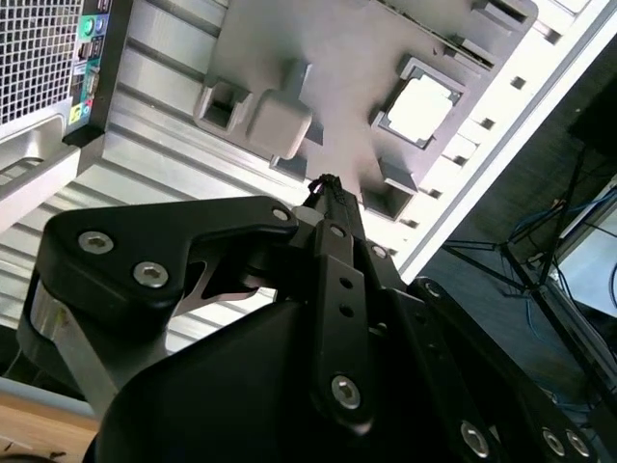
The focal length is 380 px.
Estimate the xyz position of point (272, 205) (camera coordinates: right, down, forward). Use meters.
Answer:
(-0.011, -0.007, 0.118)

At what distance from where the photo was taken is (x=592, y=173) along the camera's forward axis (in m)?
1.221

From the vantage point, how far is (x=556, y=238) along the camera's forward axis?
3.560 feet

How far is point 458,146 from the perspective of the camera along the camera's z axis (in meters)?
0.355

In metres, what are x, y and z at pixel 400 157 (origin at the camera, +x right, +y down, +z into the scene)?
(0.087, -0.066, 0.356)

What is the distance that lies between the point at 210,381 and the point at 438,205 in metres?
0.360

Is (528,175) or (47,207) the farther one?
(528,175)

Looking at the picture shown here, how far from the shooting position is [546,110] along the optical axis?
0.334 meters

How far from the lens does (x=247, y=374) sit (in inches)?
2.68

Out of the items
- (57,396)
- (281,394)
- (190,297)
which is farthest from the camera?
(57,396)

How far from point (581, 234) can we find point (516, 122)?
3.687 ft

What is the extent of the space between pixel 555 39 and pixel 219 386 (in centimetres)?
37.1

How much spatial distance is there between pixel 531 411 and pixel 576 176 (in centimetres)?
135.7

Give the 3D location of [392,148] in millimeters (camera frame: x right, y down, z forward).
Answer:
(79, -74, 351)

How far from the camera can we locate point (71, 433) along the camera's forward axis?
0.844 m

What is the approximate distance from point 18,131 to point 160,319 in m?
0.246

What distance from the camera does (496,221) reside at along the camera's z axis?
4.421ft

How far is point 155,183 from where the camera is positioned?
0.384 m

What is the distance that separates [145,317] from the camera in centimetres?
7.2

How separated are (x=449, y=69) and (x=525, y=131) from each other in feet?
0.319

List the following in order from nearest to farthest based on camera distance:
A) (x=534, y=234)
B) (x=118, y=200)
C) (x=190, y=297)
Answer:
(x=190, y=297) → (x=118, y=200) → (x=534, y=234)

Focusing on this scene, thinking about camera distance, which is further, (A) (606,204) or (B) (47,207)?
(A) (606,204)

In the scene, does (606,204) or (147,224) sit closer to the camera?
(147,224)
